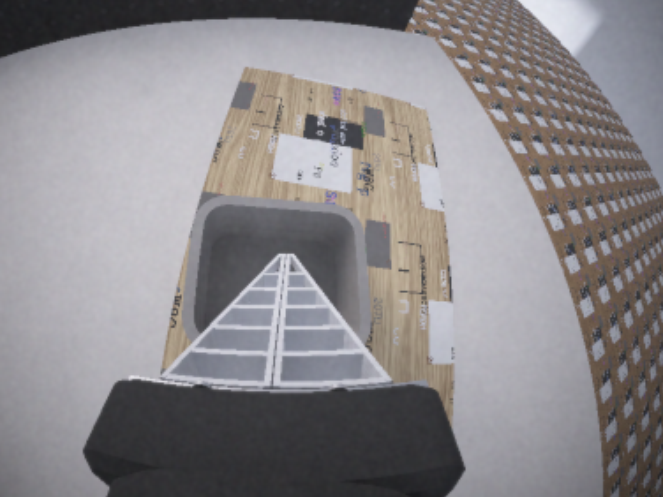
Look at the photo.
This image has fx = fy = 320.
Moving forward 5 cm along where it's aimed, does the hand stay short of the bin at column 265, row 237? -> Yes
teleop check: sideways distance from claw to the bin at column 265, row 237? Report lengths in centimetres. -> 2.3 cm to the left
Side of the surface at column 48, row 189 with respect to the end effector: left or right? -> Left
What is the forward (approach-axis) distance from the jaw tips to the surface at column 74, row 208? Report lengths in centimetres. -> ~9.0 cm
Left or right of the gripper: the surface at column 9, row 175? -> Left
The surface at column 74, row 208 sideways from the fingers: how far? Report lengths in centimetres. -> 20.2 cm to the left
